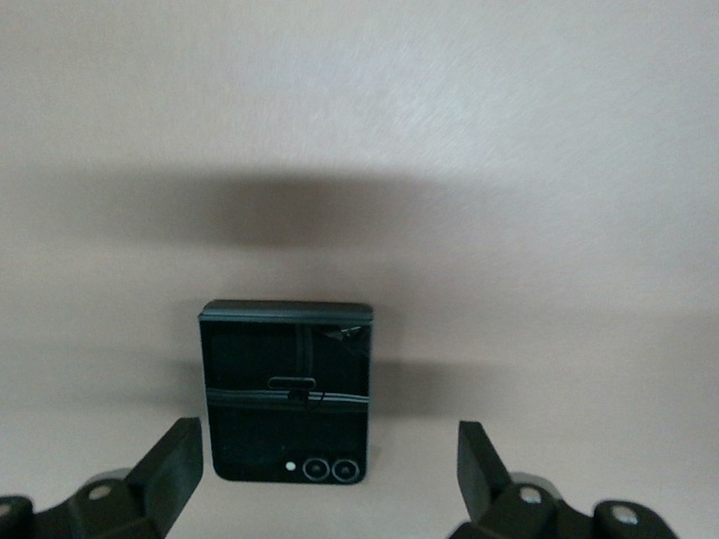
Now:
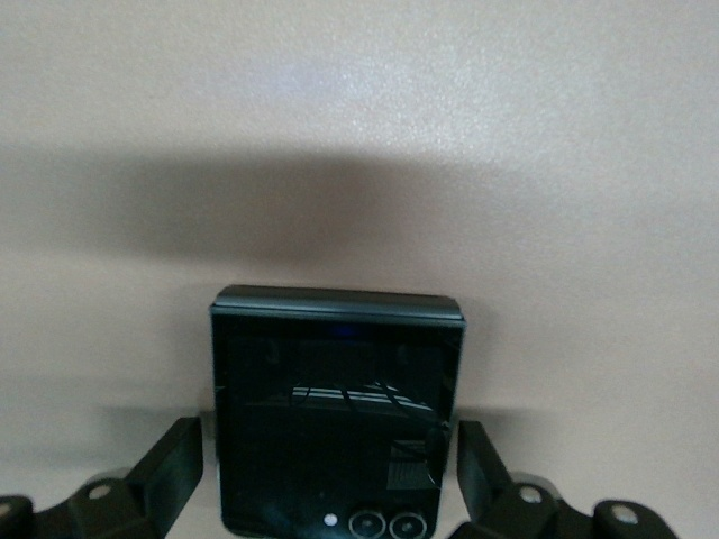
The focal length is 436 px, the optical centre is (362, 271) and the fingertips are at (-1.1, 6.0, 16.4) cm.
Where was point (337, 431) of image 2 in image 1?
[290, 398]
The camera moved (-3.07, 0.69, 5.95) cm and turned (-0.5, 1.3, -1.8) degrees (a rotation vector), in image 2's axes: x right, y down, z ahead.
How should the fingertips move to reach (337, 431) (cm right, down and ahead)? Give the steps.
Same point in image 1: (290, 398)
Lens distortion: small
Corrected for the turn = (290, 398) rotated by (0.5, -1.3, 1.8) degrees = (276, 392)
Disparity in x = 276 − 337 = -61 px
Pixels from centre = 276 − 362 = -86 px
Depth = (focal length × move right − pixels from centre × move ahead) ÷ disparity = (436 × (-3.07) − (-86) × 5.95) ÷ (-61) = (-1338.52 − (-511.7)) ÷ (-61) = -826.82 ÷ (-61) = 13.6 cm
Right of the camera = (x − centre x) × depth ÷ focal length = (337 − 362) × 13.6 ÷ 436 = -0.8 cm
Down from the camera = (y − centre y) × depth ÷ focal length = (431 − 271) × 13.6 ÷ 436 = 5.0 cm
Offset = (right, down, depth) − fingertips = (-0.8, 5.0, 13.6) − (-1.1, 6.0, 16.4) = (0.3, -1.0, -2.8) cm
Would the fingertips close on that exact spot? maybe
